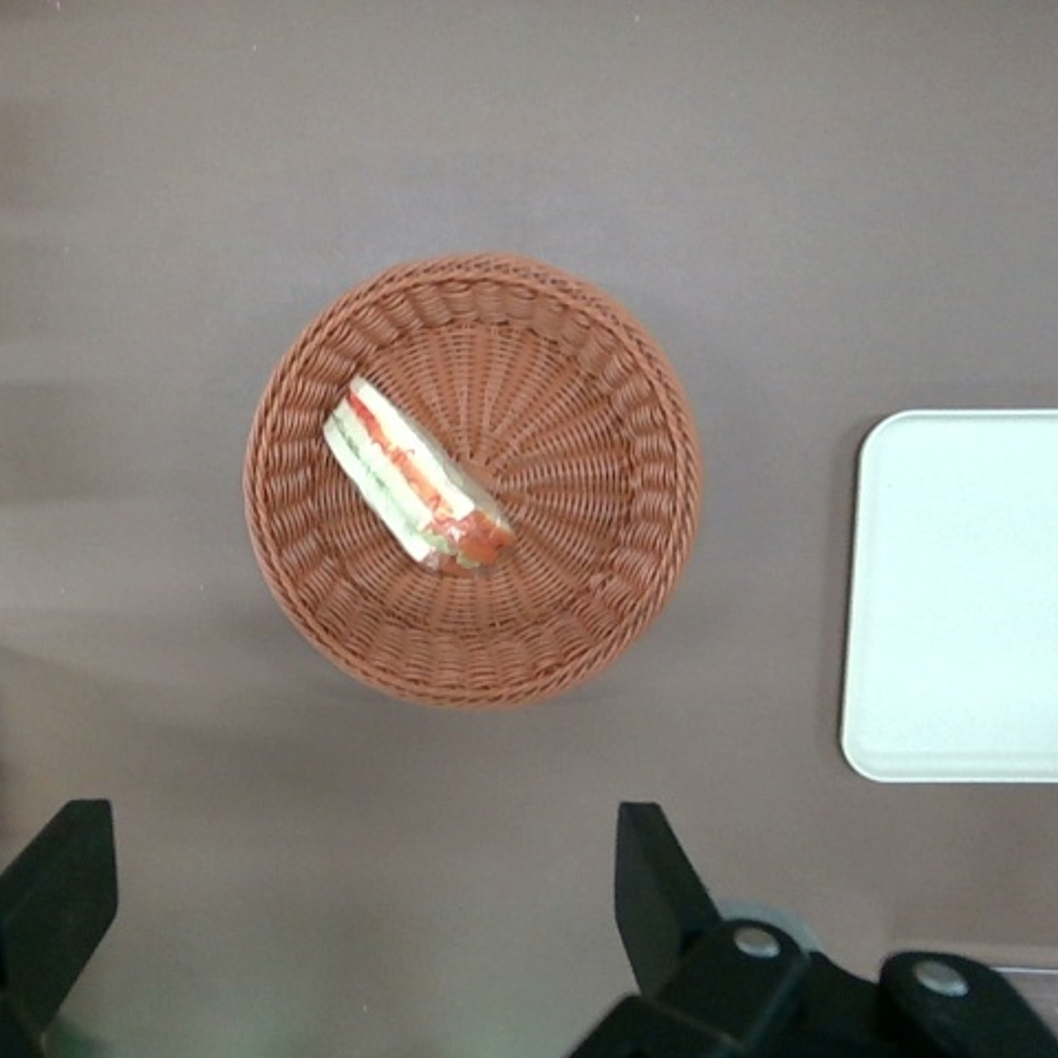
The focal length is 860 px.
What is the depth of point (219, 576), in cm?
62.4
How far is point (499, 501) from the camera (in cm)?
59.0
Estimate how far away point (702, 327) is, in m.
0.584
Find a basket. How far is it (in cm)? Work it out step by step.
Location: (607, 355)
Opposite edges: (243, 481), (699, 481)
Size in pixels = 699 - 243 = 456 px
True size ~ 29.4 cm
Depth = focal length * true size / size in pixels = 860 * 29.4 / 456 = 55.4 cm
